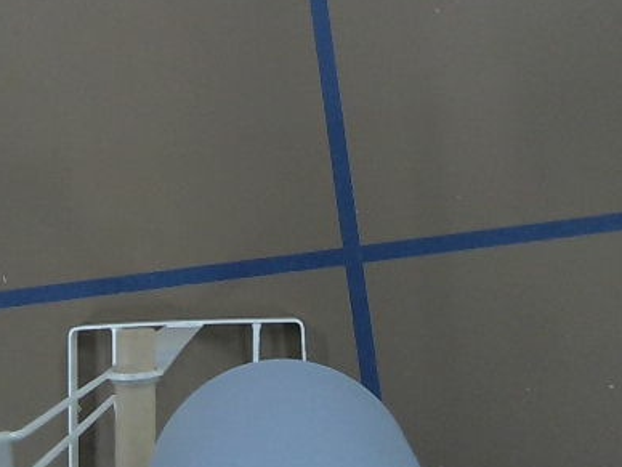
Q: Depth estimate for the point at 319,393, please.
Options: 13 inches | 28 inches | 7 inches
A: 7 inches
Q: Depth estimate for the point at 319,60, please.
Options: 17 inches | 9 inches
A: 17 inches
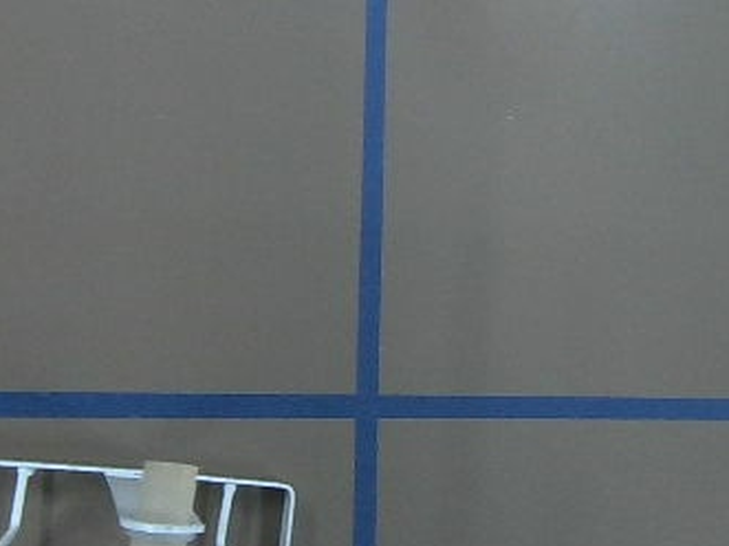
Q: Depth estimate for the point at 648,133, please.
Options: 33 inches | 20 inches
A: 20 inches
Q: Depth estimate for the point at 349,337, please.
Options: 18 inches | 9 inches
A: 18 inches
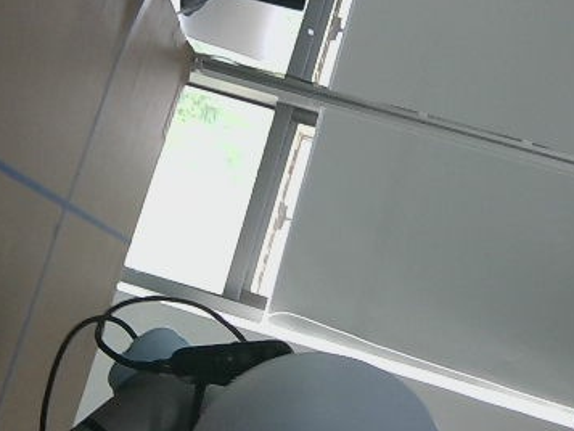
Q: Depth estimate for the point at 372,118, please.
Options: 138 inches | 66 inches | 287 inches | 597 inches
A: 66 inches
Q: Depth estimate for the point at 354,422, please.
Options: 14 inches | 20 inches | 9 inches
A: 9 inches
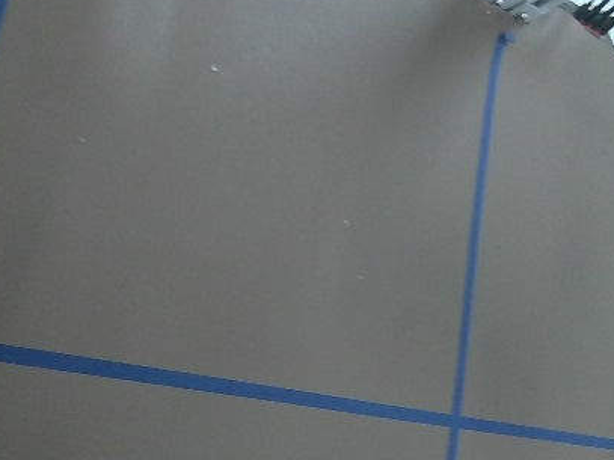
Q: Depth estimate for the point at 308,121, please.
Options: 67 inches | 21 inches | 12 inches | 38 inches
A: 21 inches
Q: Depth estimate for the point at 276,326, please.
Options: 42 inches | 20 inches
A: 20 inches
